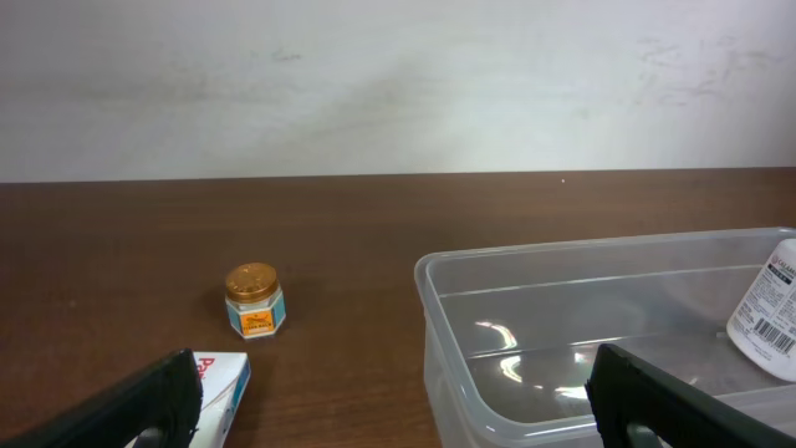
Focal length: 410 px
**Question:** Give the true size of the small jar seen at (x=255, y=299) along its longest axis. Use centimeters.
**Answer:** about 5.8 centimeters

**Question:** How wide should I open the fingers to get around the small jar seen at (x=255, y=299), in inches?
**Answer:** about 1.6 inches

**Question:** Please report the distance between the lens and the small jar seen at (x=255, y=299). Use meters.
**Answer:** about 0.305 meters

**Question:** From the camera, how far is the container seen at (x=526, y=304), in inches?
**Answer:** about 11.7 inches

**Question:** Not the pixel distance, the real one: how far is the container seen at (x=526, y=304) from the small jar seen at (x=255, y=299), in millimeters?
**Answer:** about 202 millimeters

